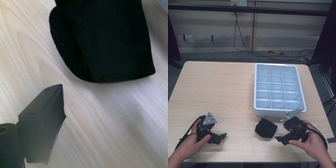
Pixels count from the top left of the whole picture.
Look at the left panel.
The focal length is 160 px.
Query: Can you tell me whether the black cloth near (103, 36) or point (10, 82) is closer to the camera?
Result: black cloth near (103, 36)
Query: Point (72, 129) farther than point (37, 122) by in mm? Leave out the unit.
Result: 81
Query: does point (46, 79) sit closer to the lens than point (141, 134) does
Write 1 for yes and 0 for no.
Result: 0
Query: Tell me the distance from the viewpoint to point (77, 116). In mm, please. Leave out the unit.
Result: 151
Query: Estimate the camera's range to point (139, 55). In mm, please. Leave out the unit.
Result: 123
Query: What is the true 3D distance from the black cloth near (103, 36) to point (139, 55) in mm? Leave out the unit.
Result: 32
